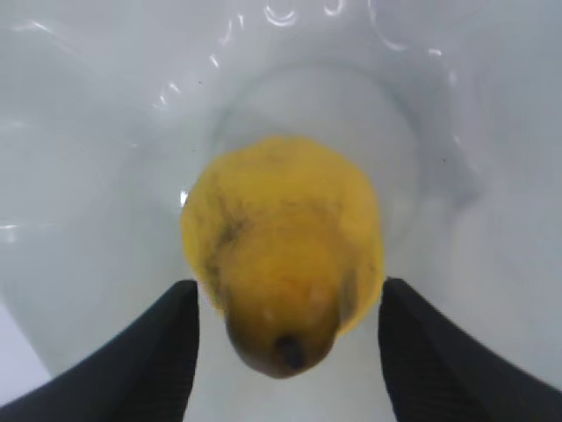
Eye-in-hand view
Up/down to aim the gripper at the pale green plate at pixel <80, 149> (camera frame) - up
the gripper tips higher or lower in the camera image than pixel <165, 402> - higher
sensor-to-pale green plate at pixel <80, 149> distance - 175 millimetres
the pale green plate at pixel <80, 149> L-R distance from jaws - 84 millimetres to the left
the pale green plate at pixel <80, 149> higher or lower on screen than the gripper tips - higher
